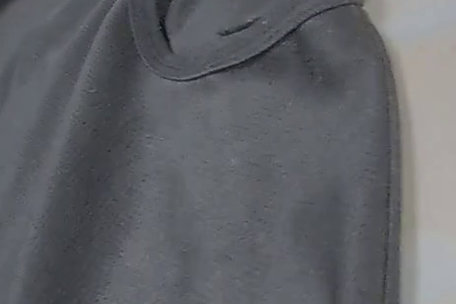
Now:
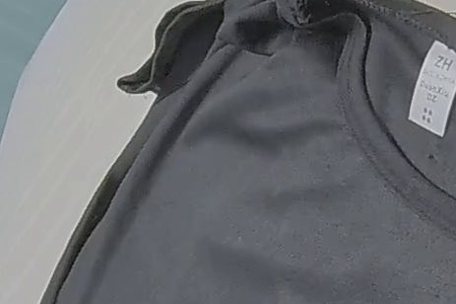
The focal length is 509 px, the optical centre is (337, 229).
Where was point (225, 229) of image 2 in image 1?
[44, 39]
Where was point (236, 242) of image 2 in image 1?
[47, 49]
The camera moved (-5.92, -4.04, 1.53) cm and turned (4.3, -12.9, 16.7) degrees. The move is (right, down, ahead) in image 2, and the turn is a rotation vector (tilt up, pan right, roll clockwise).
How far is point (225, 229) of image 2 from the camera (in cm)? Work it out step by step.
Match in image 1: (44, 39)
Lens distortion: too large to triangulate
Estimated depth ≈ 25.5 cm
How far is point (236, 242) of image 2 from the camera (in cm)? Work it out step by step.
Match in image 1: (47, 49)
Lens distortion: too large to triangulate
Estimated depth ≈ 24.4 cm
